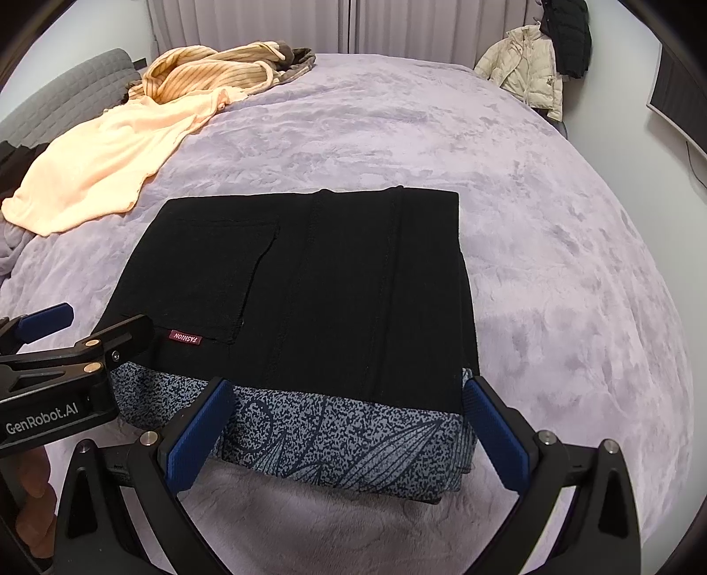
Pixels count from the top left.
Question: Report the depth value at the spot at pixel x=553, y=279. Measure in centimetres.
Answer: The camera is 20.1 cm from the spot at pixel x=553, y=279.

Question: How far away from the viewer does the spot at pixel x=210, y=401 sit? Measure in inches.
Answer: About 3.4 in from the camera.

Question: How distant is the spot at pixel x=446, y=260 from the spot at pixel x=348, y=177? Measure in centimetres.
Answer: 18.3 cm or so.

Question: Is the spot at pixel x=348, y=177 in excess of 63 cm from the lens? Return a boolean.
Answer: False

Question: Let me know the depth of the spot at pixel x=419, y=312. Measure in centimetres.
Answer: 13.7 cm or so.

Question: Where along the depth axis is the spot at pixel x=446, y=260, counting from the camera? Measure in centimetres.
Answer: I'd estimate 15.3 cm.

